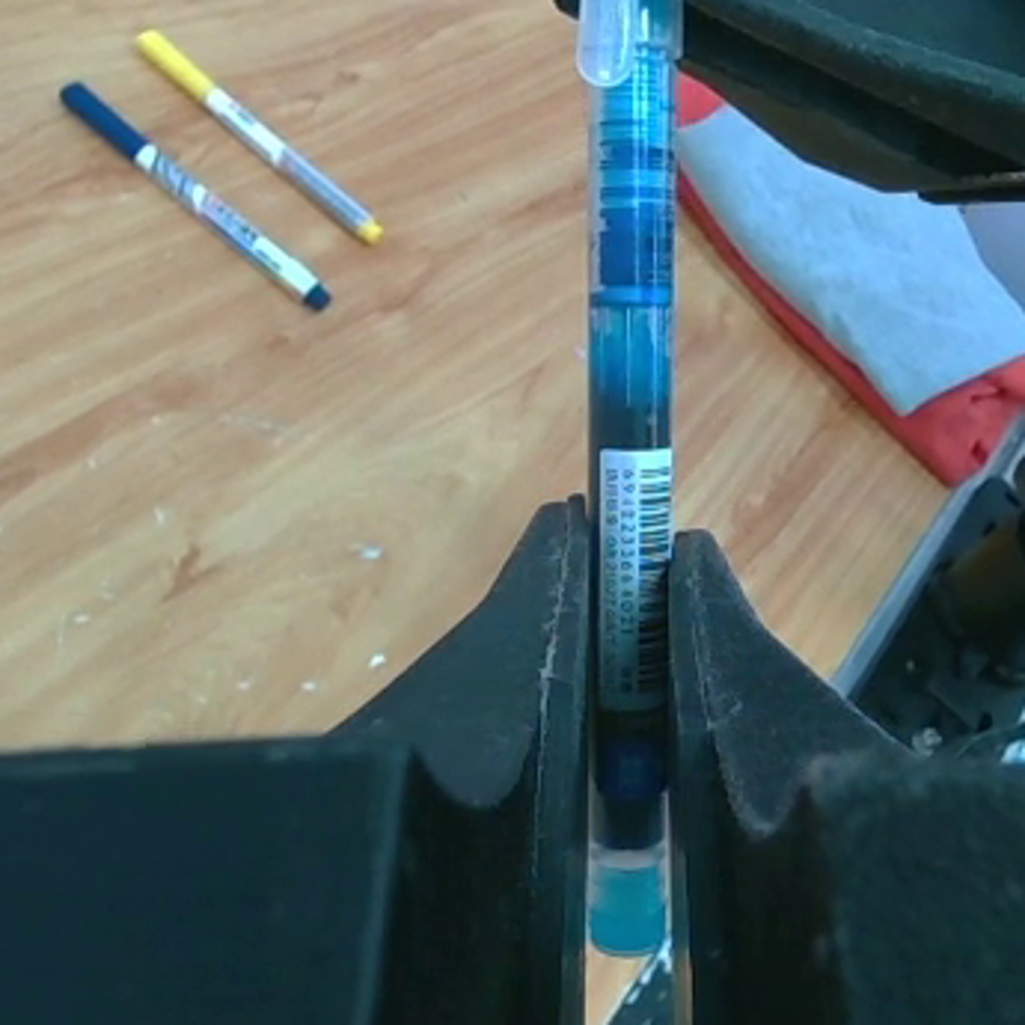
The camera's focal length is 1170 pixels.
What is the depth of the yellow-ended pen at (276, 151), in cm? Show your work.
Actual span ≈ 14.4 cm
Opposite edges: (140, 34), (379, 239)
Span in the image = √((379 - 140)² + (239 - 34)²) = 315 px
Depth = focal length · actual span / span in the image = 1170 · 14.4 / 315 = 53.5 cm
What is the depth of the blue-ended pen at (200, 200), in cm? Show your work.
Actual span ≈ 14.4 cm
Opposite edges: (63, 87), (327, 304)
Span in the image = √((327 - 63)² + (304 - 87)²) = 342 px
Depth = focal length · actual span / span in the image = 1170 · 14.4 / 342 = 49.3 cm
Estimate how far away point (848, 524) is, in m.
0.563
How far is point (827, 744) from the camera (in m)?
0.079
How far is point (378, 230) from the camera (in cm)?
51.9
